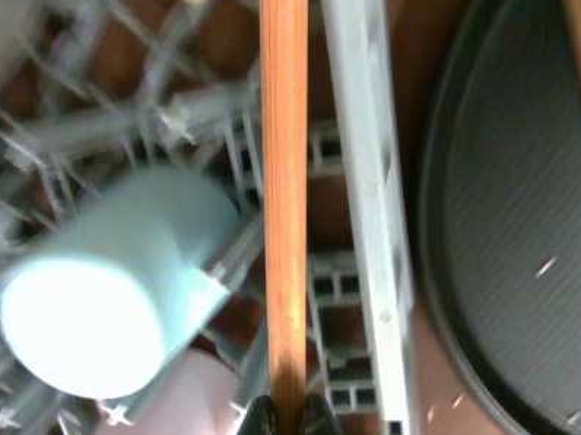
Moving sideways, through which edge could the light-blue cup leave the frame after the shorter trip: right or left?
Left
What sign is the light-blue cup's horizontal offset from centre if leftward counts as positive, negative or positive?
Positive
